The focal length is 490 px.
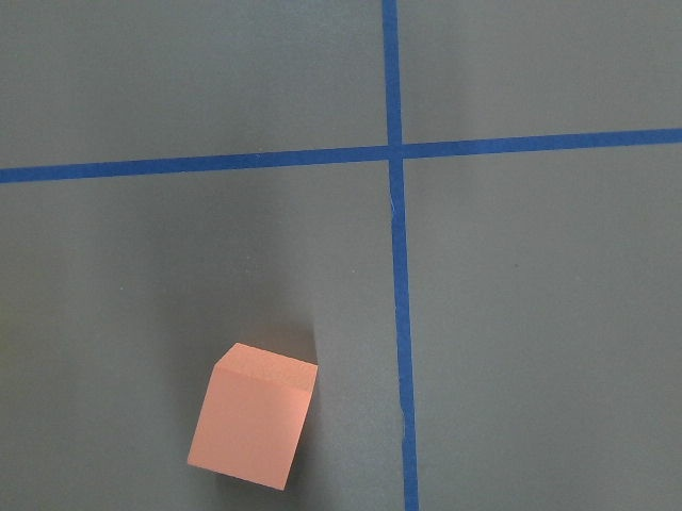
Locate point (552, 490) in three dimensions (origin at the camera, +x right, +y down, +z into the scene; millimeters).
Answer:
(153, 172, 355)

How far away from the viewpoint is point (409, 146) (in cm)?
34.0

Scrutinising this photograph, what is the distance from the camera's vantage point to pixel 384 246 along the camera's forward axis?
345mm

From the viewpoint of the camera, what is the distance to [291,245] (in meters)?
0.345

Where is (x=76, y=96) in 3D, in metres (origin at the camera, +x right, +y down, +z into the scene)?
(-0.183, -0.109, 0.339)

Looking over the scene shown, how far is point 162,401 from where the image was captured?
1.158 feet

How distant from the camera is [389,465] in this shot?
1.164 ft

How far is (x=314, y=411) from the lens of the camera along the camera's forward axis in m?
0.353

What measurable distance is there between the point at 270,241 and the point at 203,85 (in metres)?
0.116

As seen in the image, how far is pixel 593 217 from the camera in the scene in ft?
1.122

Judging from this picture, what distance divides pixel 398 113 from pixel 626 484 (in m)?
0.313

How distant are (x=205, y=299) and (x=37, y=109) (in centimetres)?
17.5

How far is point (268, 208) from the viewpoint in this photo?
343mm

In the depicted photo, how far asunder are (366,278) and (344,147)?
0.303 feet

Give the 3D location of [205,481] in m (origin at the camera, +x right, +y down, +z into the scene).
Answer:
(-0.099, 0.166, 0.357)

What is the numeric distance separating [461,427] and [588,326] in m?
0.115

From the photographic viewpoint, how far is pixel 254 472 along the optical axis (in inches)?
11.42

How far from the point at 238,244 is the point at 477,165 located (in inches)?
6.92
